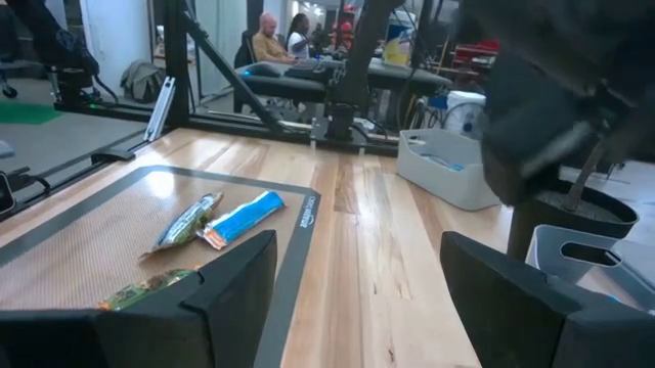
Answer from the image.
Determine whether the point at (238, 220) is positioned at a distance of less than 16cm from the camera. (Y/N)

N

